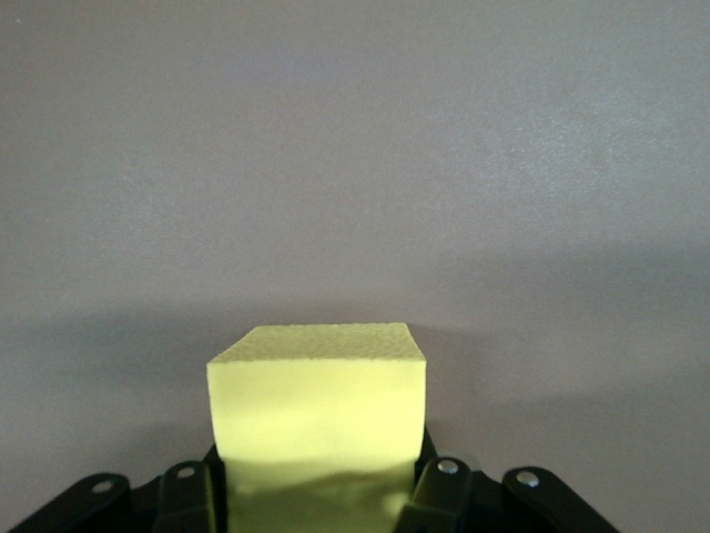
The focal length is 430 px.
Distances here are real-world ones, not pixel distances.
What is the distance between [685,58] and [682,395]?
13.3cm

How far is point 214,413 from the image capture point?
0.112 meters

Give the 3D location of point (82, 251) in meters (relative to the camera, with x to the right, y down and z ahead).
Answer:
(-0.116, -0.007, 0.180)

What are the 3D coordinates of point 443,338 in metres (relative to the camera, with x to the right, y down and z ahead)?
(0.035, 0.028, 0.175)

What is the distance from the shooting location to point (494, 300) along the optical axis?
173mm

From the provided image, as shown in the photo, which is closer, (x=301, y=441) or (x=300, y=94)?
(x=301, y=441)

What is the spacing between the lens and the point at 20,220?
18.1 cm

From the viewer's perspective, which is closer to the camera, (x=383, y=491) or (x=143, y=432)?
(x=383, y=491)

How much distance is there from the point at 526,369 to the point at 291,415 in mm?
106

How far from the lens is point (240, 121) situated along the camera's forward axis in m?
0.174

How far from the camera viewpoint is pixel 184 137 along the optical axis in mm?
176

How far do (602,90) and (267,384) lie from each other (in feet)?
0.542

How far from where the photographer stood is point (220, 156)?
175 millimetres

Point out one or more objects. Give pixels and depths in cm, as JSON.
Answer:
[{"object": "yellow cube", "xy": [318, 405], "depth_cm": 11.1}]

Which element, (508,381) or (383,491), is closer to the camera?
(383,491)

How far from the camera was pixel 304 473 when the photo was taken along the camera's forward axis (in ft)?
0.372

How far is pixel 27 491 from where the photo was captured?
0.612ft

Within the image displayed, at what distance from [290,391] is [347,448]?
2.1 centimetres
